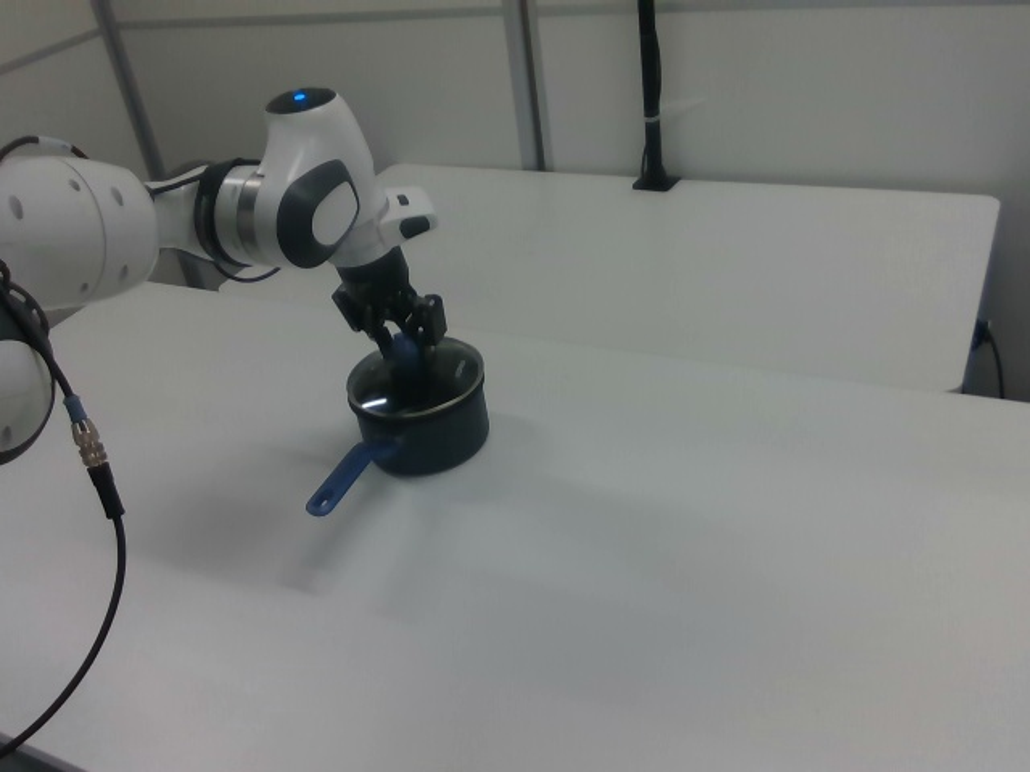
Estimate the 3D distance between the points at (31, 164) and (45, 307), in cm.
9.9
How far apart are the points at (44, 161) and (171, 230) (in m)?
0.23
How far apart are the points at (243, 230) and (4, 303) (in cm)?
33.1
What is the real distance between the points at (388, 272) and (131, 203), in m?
0.38
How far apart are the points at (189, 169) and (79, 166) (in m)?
0.26
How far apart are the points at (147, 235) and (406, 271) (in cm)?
39.2
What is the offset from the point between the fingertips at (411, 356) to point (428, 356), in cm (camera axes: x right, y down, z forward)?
2.4, 0.1, -3.2
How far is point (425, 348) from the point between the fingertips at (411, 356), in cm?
4.7
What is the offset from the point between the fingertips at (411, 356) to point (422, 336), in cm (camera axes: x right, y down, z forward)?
1.9, -2.1, -5.7
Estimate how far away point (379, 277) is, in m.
1.06
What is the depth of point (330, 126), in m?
0.93
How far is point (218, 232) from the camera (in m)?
0.93
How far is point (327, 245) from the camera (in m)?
0.93
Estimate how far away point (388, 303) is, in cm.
110.7
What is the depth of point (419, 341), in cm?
113.5
